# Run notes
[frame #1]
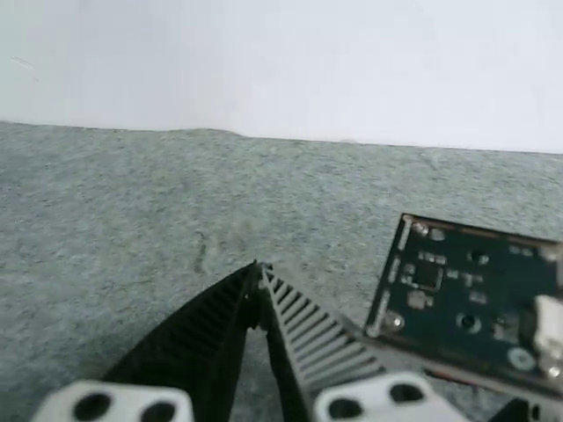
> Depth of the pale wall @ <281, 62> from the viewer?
40.4 cm
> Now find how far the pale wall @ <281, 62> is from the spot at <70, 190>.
23.5 cm
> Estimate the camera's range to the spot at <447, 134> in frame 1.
43.8 cm
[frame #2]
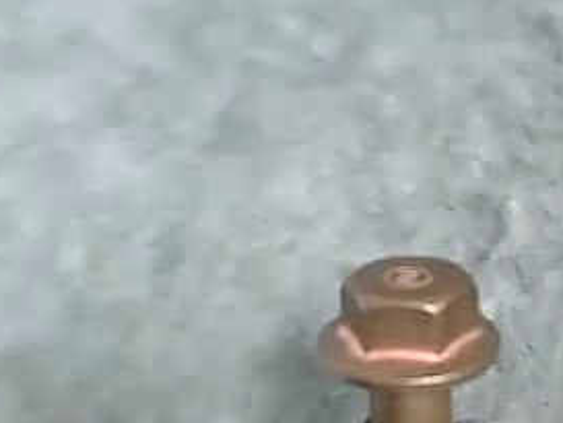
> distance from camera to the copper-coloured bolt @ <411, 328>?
10.7 cm
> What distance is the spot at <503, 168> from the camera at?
14.3 cm
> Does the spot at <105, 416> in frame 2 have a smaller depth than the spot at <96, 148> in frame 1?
Yep
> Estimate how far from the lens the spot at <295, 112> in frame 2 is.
15.9 cm
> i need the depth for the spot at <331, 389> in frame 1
7.9 cm
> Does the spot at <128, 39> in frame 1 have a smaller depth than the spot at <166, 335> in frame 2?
Nope
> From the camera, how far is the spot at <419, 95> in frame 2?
15.0 cm
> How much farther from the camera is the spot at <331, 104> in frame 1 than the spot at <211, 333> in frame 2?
26.1 cm
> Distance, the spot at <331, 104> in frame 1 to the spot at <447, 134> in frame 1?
13.2 cm
